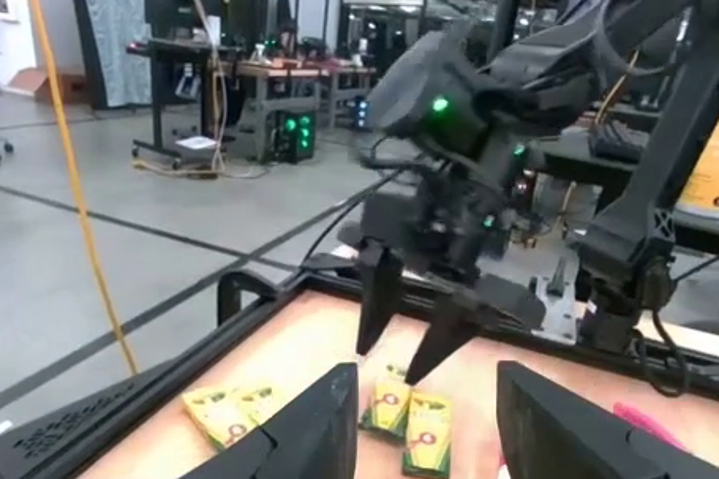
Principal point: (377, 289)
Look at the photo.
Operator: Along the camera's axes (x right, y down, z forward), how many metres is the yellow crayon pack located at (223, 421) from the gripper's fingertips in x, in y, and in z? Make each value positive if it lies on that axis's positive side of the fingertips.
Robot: (-0.130, 0.083, 0.290)
